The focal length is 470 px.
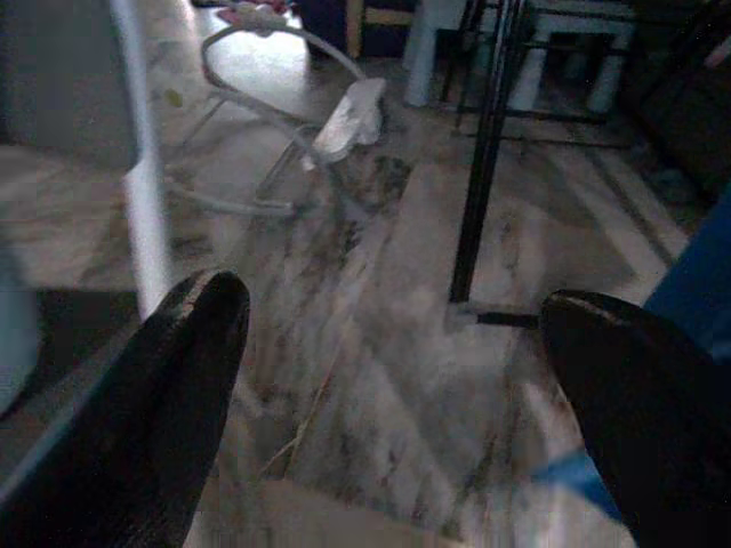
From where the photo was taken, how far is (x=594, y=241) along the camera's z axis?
3.461 feet

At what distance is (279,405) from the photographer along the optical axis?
75.1 cm

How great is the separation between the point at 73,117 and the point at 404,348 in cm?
66.4

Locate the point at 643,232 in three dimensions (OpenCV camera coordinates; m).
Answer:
(0.649, -0.088, 1.088)

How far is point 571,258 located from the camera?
101.5cm

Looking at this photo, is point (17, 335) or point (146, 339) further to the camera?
point (17, 335)

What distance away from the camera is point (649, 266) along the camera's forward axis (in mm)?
1013

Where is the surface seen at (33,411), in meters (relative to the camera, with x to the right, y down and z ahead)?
(-0.249, 0.106, 0.342)

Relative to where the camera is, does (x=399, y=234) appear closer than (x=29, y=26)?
No

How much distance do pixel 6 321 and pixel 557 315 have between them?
33.4 centimetres

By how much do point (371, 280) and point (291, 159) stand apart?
423mm

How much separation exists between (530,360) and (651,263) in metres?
0.41

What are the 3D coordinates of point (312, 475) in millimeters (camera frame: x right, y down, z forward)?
(-84, 306, 685)

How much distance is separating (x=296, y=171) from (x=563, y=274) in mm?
660

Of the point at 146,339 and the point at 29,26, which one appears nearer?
the point at 146,339

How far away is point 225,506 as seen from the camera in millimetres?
647

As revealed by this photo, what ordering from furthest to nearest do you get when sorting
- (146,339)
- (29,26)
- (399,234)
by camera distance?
1. (399,234)
2. (29,26)
3. (146,339)

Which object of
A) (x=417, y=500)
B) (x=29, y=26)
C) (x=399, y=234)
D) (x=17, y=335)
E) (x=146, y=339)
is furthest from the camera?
(x=399, y=234)

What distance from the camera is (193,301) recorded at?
0.257ft

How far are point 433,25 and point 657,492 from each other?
1.37 metres

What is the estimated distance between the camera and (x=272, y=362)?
0.80 meters

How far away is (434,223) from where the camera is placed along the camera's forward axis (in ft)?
3.50

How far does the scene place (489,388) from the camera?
804 mm
